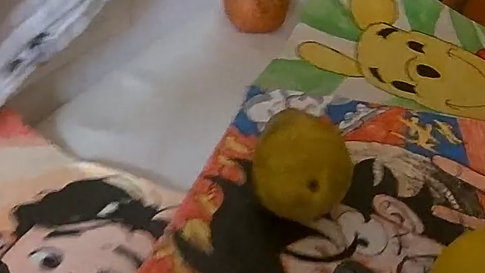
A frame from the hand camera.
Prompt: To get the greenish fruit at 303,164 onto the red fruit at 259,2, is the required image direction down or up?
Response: Up

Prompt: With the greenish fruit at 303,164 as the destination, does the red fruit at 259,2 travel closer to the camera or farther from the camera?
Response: Closer

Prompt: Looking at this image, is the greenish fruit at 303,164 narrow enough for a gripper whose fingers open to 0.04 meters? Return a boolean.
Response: False

